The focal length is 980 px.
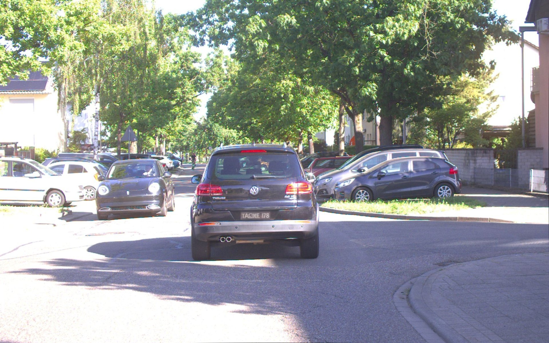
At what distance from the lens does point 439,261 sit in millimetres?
14020

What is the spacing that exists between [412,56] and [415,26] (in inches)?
199

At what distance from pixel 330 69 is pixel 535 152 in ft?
28.8

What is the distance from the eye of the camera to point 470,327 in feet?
28.3

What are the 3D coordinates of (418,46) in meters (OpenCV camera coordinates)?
(5.25, -4.35, 35.23)

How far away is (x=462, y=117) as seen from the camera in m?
46.1

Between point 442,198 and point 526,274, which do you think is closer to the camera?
point 526,274

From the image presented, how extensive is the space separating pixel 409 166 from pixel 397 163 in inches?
19.2

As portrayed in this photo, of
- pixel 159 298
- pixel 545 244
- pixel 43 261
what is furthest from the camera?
pixel 545 244

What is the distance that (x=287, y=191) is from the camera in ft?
42.8

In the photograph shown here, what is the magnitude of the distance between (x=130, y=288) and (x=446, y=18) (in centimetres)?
2784

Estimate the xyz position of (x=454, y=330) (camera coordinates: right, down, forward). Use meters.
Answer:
(1.58, 1.40, 8.53)

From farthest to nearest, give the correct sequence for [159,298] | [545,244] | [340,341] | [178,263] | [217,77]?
1. [217,77]
2. [545,244]
3. [178,263]
4. [159,298]
5. [340,341]

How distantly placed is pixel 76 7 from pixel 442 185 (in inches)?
484

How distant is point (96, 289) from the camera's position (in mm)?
11177

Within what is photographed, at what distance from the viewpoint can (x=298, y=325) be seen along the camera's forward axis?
901cm

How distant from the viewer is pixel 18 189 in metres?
32.2

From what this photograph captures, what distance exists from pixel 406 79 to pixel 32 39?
16.6 meters

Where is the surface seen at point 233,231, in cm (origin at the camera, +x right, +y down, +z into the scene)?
(-52, 84, 1300)

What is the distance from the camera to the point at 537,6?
127 feet

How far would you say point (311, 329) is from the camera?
345 inches

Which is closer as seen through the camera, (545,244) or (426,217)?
(545,244)

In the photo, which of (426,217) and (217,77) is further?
(217,77)
